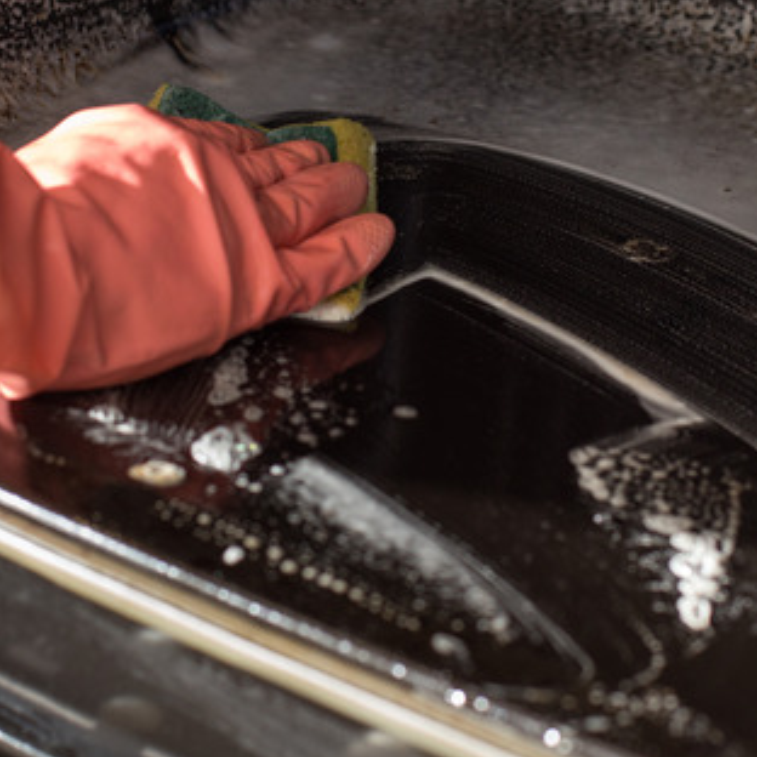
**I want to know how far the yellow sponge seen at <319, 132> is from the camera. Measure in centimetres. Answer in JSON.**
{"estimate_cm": 110.8}

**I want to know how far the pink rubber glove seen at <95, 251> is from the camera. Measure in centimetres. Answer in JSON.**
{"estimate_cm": 93.8}

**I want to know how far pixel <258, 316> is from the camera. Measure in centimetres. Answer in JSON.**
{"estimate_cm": 98.4}

